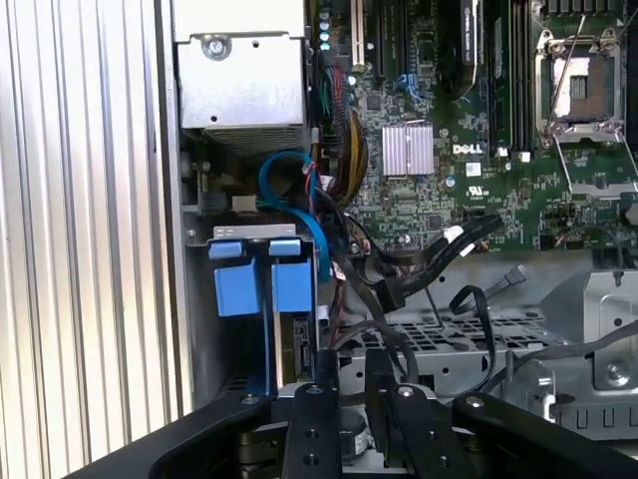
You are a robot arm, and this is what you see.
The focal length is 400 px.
Check whether the distance from the camera to the drive cage located at (240, 233) is below 6 in. True or false?
false
how much farther is the surface at (482, 149) compared to the surface at (601, 395)
No need to be exact.
3 in
What's the distance from my viewpoint to the surface at (319, 411)? No need to be exact.
4 in
Is the motherboard located at (449, 161) in excess of 30 in from the lens? True or false?
false
How far is the surface at (288, 221) from me, looking through this camera? No need to be exact.
10 in
Tell me how far it is between the motherboard located at (449, 161) and the drive cage located at (240, 233). No need to be exact.
8 in
What distance is the surface at (378, 179) from the camera at? No need to be exact.
14 in
Find the depth of the surface at (128, 209). No need to be exact.
14 in
